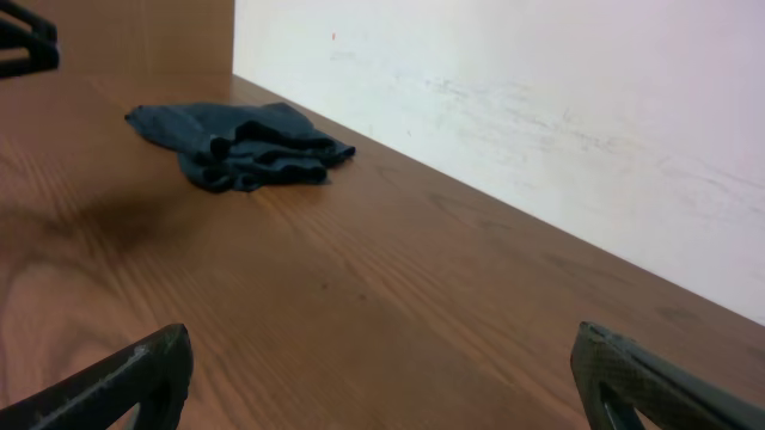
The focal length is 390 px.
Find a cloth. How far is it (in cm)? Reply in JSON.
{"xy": [248, 147], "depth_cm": 51.1}
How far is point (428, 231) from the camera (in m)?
0.513
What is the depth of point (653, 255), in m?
0.528
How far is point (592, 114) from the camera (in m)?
0.530
